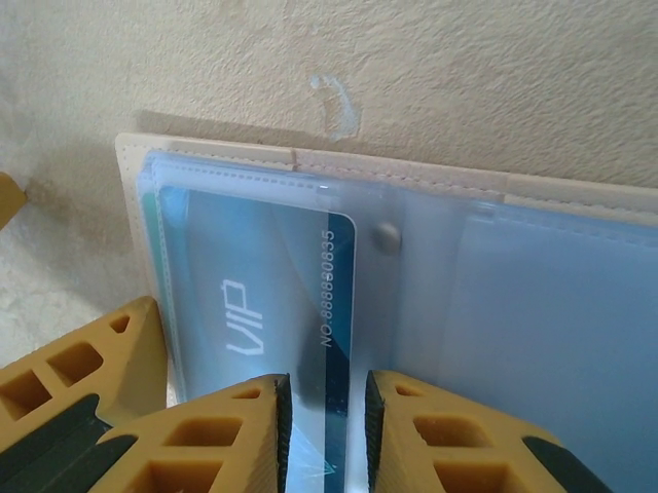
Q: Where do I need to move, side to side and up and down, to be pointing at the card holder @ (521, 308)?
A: right: 1.4 in, then up: 1.1 in
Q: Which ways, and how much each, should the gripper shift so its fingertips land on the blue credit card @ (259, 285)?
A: left: 0.7 in, then up: 0.8 in, then forward: 0.5 in
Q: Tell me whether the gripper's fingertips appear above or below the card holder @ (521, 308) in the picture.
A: below
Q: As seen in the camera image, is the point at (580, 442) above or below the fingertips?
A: below
